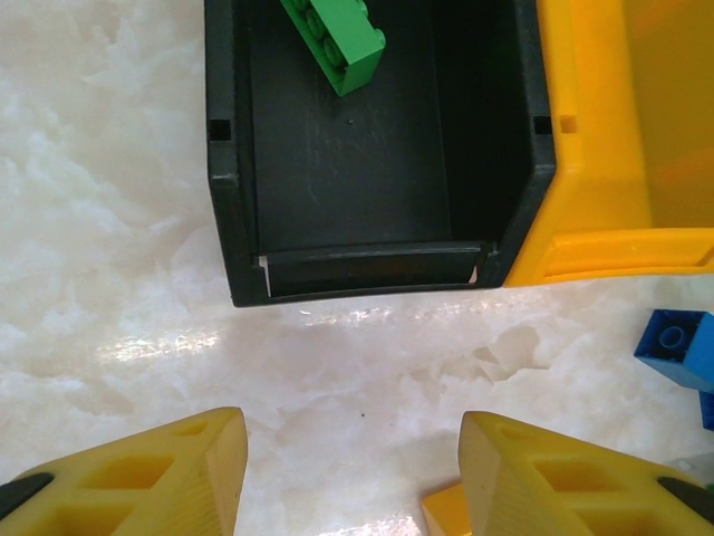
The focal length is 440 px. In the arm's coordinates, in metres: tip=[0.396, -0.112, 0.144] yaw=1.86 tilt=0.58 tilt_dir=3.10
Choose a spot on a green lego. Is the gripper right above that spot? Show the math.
Green lego: at (339, 38)
Going straight down, the gripper lands at: (298, 363)
Offset right in the picture ≈ 0.012 m
Offset up in the picture ≈ 0.146 m
Picture right, in the arm's axes = (cos(yaw), sin(yaw)) = (cos(1.86), sin(1.86)) = (-0.285, 0.958)
Picture up, in the arm's axes = (-sin(yaw), cos(yaw)) = (-0.958, -0.285)
Move = offset right · picture right + offset up · picture up = 0.012 · (-0.285, 0.958) + 0.146 · (-0.958, -0.285) = (-0.143, -0.030) m
New position = tip + move = (0.396, -0.112) + (-0.143, -0.030) = (0.253, -0.142) m
Distance to move = √((-0.143)² + (-0.030)²) = 0.146 m
Lined up (within 0.02 m)? 0.146 ≥ 0.02, so no
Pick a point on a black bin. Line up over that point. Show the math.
Black bin: at (230, 201)
Going straight down, the gripper lands at: (298, 363)
Offset right in the picture ≈ -0.030 m
Offset up in the picture ≈ 0.061 m
Picture right, in the arm's axes = (cos(yaw), sin(yaw)) = (cos(1.86), sin(1.86)) = (-0.285, 0.958)
Picture up, in the arm's axes = (-sin(yaw), cos(yaw)) = (-0.958, -0.285)
Move = offset right · picture right + offset up · picture up = -0.030 · (-0.285, 0.958) + 0.061 · (-0.958, -0.285) = (-0.050, -0.046) m
New position = tip + move = (0.396, -0.112) + (-0.050, -0.046) = (0.346, -0.158) m
Distance to move = √((-0.050)² + (-0.046)²) = 0.068 m
Lined up already (within 0.02 m)? 0.068 ≥ 0.02, so no
